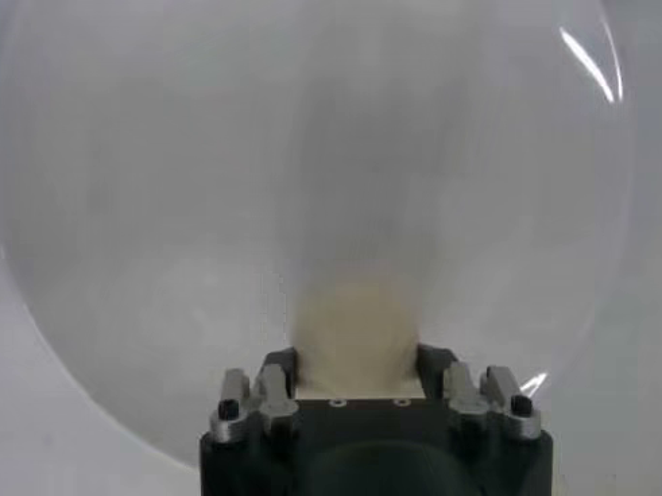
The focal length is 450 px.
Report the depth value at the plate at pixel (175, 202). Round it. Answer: 22 cm
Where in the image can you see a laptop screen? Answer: Not in this picture
